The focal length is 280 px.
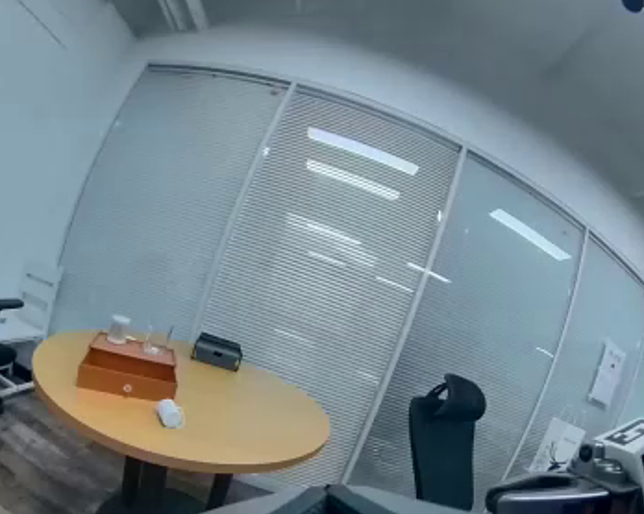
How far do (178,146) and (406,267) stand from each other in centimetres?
152.0

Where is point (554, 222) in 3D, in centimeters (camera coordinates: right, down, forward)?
(155.5, -32.6, 164.8)

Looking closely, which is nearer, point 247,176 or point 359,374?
point 359,374

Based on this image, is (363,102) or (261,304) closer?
(261,304)

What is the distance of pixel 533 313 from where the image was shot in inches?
59.25

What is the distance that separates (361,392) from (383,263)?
2.367 ft

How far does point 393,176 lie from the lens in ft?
5.366

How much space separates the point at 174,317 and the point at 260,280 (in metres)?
0.526

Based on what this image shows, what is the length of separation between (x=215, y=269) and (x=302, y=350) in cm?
64.9

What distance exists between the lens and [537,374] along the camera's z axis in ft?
4.668

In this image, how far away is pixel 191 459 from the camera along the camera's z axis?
1.253ft

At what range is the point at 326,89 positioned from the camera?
67.71 inches

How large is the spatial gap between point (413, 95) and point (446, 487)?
2.132 m

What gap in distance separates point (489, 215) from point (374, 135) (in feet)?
2.716

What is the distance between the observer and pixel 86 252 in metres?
1.490

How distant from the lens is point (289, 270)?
4.911 feet

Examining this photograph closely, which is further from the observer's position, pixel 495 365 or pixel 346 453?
pixel 495 365

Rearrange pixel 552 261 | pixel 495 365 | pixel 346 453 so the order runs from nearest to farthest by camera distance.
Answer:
pixel 346 453, pixel 495 365, pixel 552 261

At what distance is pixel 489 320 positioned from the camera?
1.480 meters

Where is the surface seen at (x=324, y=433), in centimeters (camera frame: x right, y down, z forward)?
(1.0, 53.1, 73.0)

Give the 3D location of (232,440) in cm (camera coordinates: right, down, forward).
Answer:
(-20.4, 39.6, 50.6)

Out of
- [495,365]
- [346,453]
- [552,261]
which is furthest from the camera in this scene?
[552,261]

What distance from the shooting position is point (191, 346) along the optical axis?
1219 millimetres
